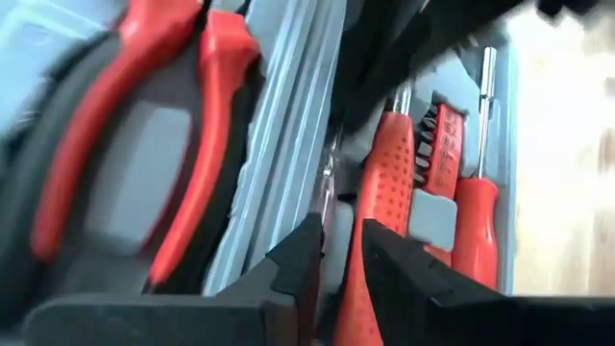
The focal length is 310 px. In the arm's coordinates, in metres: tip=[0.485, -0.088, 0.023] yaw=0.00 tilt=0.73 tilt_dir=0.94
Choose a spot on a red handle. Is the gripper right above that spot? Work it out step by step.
Red handle: pixel (385, 192)
Where the gripper would land: (334, 230)
Offset right in the image ~ 0.021 m
Offset up in the image ~ 0.014 m
Image right, in the arm's axes = (cos(yaw), sin(yaw)) = (cos(0.00), sin(0.00)) = (1.000, 0.000)
Image up, in the arm's axes = (-sin(yaw), cos(yaw)) = (0.000, 1.000)
Move = offset right * image right + offset up * image up = 0.021 * (1.000, 0.000) + 0.014 * (0.000, 1.000) = (0.021, 0.014) m
Target = tip + move = (0.485, -0.088) + (0.021, 0.014) = (0.506, -0.074) m
Length of the move = sqrt(0.021**2 + 0.014**2) = 0.025 m
Lined up (within 0.02 m)? 0.025 >= 0.02, so no
